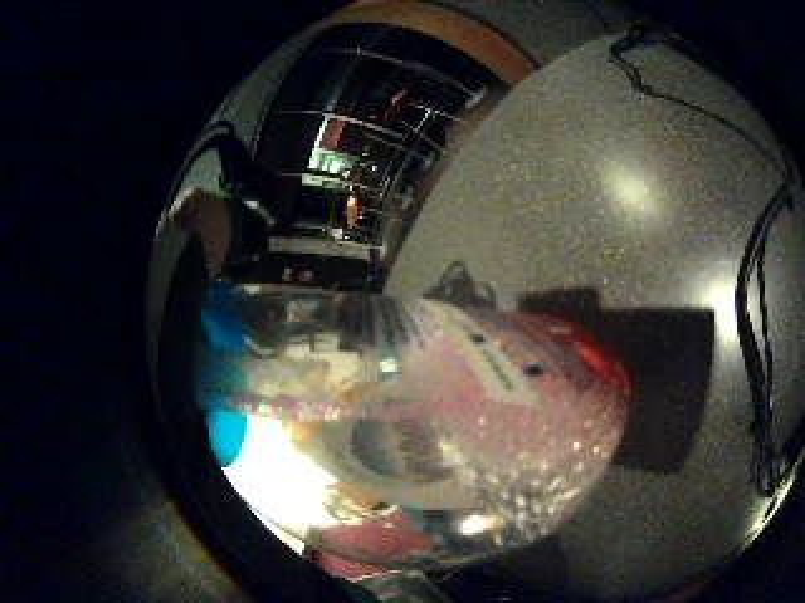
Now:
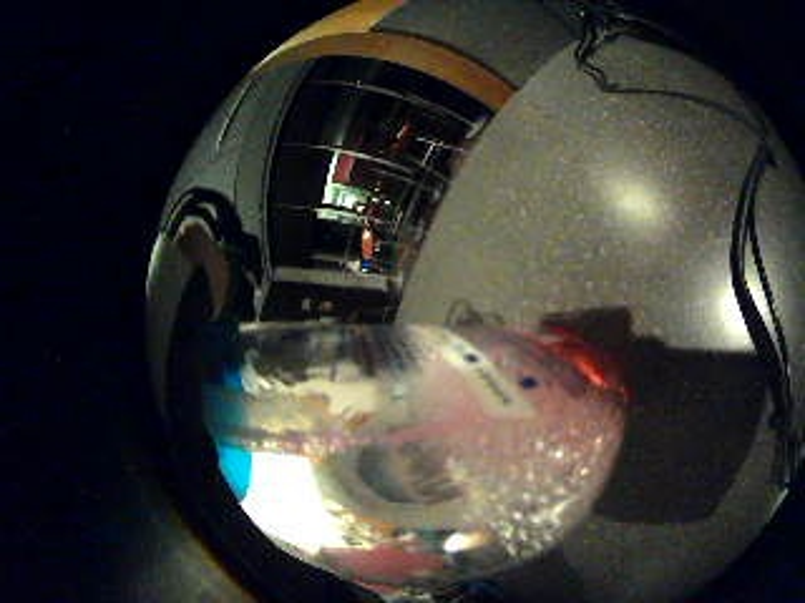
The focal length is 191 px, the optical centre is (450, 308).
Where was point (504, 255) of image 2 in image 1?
[507, 233]
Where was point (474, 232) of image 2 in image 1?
[474, 206]
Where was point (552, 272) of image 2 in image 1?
[557, 257]
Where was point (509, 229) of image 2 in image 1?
[515, 208]
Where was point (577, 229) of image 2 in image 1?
[586, 218]
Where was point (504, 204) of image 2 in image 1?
[513, 181]
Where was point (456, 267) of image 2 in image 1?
[452, 241]
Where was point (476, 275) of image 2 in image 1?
[474, 250]
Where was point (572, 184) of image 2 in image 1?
[587, 172]
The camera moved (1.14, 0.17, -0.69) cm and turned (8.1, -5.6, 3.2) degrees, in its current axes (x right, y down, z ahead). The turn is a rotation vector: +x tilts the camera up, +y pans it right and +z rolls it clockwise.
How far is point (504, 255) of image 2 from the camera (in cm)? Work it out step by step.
Match in image 1: (507, 233)
Lens distortion: small
Without the rotation = (507, 233) rotated by (-8.1, 5.6, -3.2) degrees = (521, 257)
Parallax in x = 521 - 504 = 17 px
Pixels from centre = 521 - 450 = 71 px
Depth = (focal length * move right - pixels from centre * move ahead) / parallax = (191 * 1.14 - 71 * (-0.69)) / 17 = (217.74 - (-48.99)) / 17 = 266.73 / 17 = 15.7 cm
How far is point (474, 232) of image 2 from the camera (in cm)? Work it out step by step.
Match in image 1: (474, 206)
Lens distortion: too large to triangulate
Depth by eye ~ 18.7 cm
